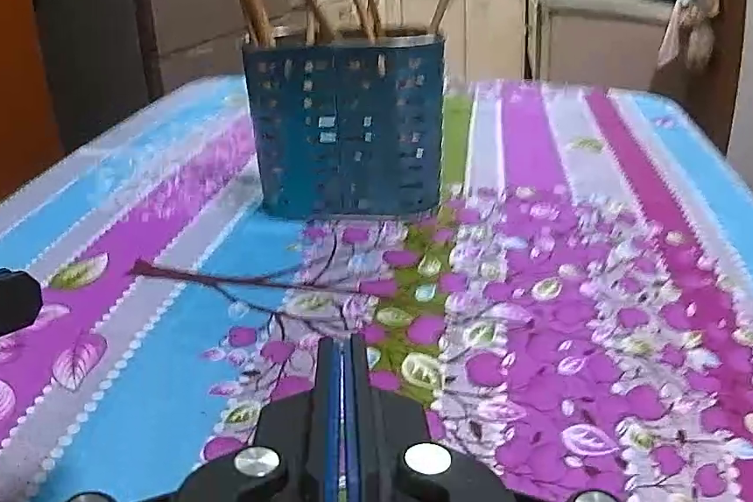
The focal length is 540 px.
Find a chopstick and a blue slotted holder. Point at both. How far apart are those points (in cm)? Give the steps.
Chopstick: at (375, 17), depth ≈ 40.8 cm
Blue slotted holder: at (346, 119), depth ≈ 38.5 cm
Difference across the image ≈ 9.3 cm
Depth difference = 40.8 - 38.5 = 2.3 cm
Straight-line distance = √(difference across the image² + depth difference²) = √(9.3² + 2.3²) = 9.6 cm
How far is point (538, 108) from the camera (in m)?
0.655
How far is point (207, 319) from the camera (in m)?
0.329
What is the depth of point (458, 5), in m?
2.990
